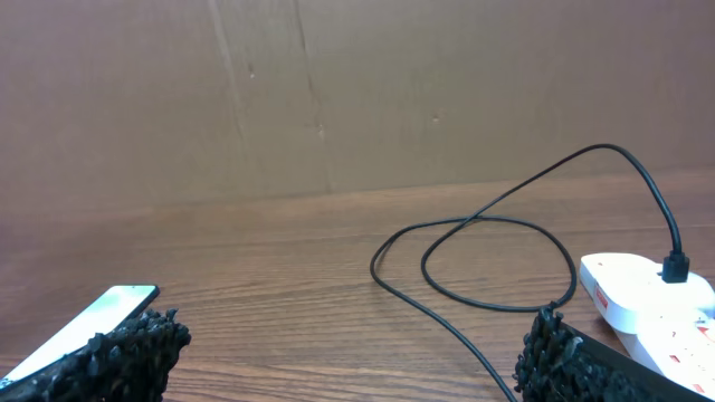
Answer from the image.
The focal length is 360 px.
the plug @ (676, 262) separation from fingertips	30 centimetres
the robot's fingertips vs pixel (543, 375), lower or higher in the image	higher
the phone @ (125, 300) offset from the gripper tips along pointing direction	27 centimetres
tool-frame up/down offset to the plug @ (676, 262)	down by 8 centimetres
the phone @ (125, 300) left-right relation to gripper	left
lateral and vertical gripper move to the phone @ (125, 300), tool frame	left by 28 centimetres / down by 22 centimetres
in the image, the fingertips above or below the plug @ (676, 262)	below
